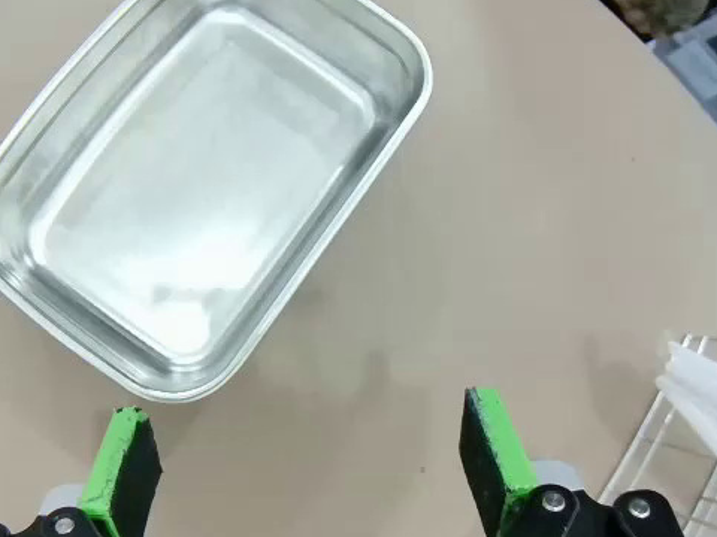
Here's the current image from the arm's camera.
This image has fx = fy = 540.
pixel (175,313) camera range - 231 millimetres
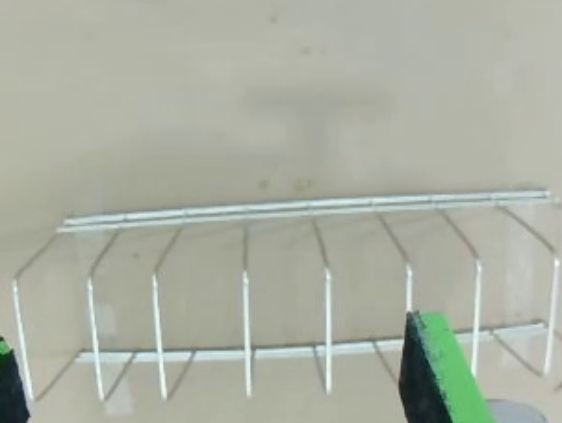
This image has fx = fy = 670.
pixel (108,344) camera range - 418 millimetres
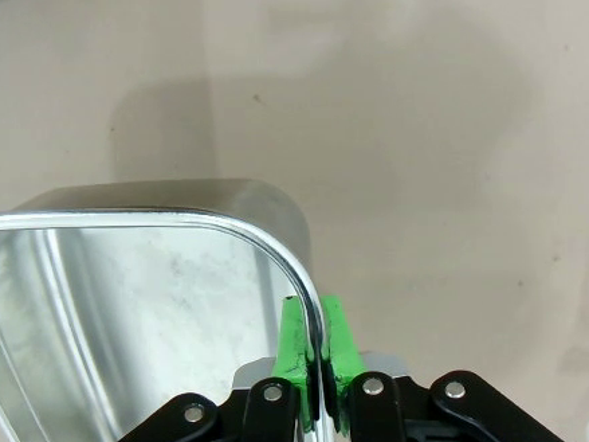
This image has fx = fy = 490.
pixel (164,61) camera range - 242 millimetres
